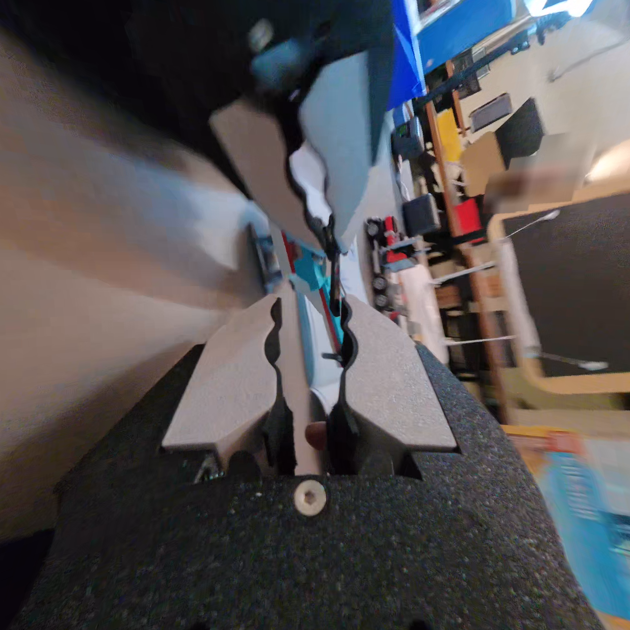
For this image, determine the depth of the point at (118, 386).
Answer: 115 mm or so.
Checking: how far is the point at (408, 133) from my camera right now?
Answer: 585 mm from the camera.
How far back from the lens is the point at (535, 45)?
Answer: Roughly 3999 mm from the viewpoint.
Is the point at (493, 278) nearer to the point the photo was taken from than the point at (456, 355)?
Answer: no
For this image, determine the depth of the point at (488, 437).
Answer: Roughly 65 mm from the viewpoint.
Looking at this photo, what's the depth of the point at (518, 514)?
Answer: Its depth is about 52 mm.
